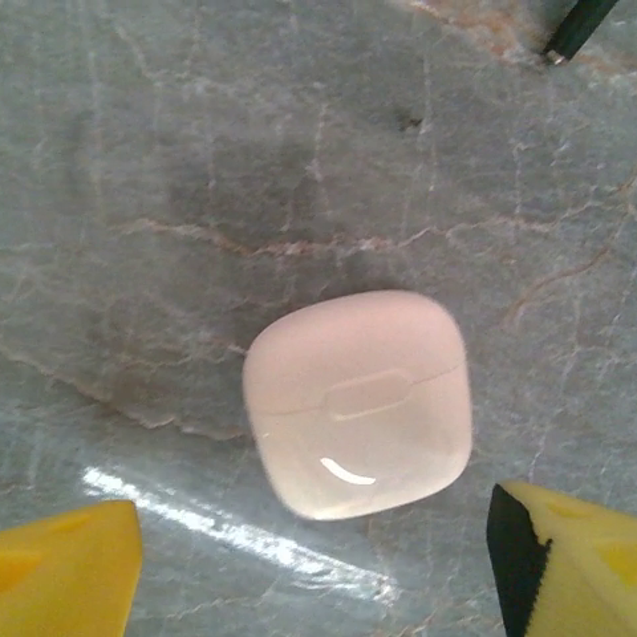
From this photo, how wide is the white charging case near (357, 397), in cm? About 4.7 centimeters.
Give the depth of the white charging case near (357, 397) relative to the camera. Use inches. About 4.2 inches.
